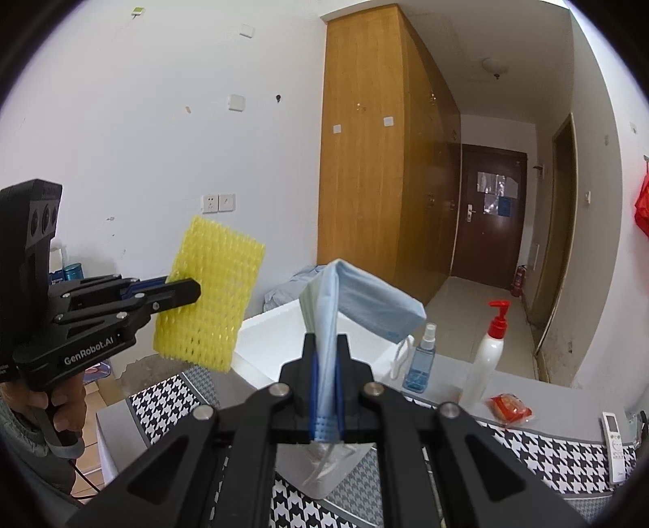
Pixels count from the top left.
<question>Where in the image can you see a red packet? Answer 'null' if you can't see it.</question>
<answer>[508, 406]</answer>
<question>Give a pixel on the box, and its distance along the optical axis in centimeters. Answer 'null' if you can't see it.</question>
<answer>[276, 329], 32 centimetres</answer>
<question>I want the one farther from the camera, point [466, 98] or point [458, 388].</question>
<answer>point [466, 98]</answer>
<question>I want to know how far point [222, 219] is from the camera. No need to be exact.</question>
<answer>around 111 centimetres</answer>
<question>Can the camera see the white pump bottle right now? Reply YES or NO.</question>
<answer>YES</answer>
<question>Point to the light blue face mask, then give the depth in centimeters. Answer 'null' if you can't see it.</question>
<answer>[365, 300], 14 centimetres</answer>
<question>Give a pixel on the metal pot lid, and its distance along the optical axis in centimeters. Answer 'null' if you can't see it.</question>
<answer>null</answer>
